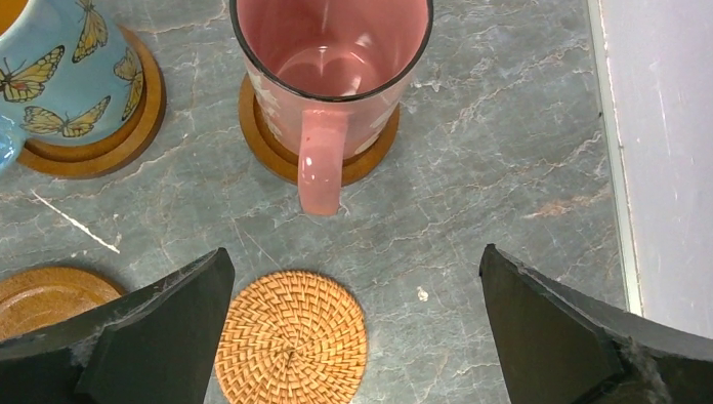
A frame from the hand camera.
The pink cup at column 330, row 53 or pixel column 618, row 3, which one's closer? Return JSON.
Answer: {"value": "pink cup at column 330, row 53"}
Compute the depth of the tan coaster at column 290, row 348 in camera coordinates. (in centimeters) Return JSON.
Answer: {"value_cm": 28.1}
Which one's further back, pixel column 16, row 349 or pixel column 711, row 295? Return JSON.
Answer: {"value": "pixel column 711, row 295"}
Seen from the camera, which is farther off, pixel column 528, row 114 or pixel column 137, row 376? Return JSON.
Answer: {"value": "pixel column 528, row 114"}
Can you tell how far pixel column 223, row 203 is from the camera? (in centimeters) Return JSON.
Answer: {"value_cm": 29.6}
Can you tell how far pixel column 172, row 129 is from the camera? (in centimeters) Return JSON.
Answer: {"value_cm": 30.0}
Kindly provide the distance between the tan coaster at column 290, row 348 and the pink cup at column 330, row 53. (in centimeters) Return JSON.
Answer: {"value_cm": 19.5}
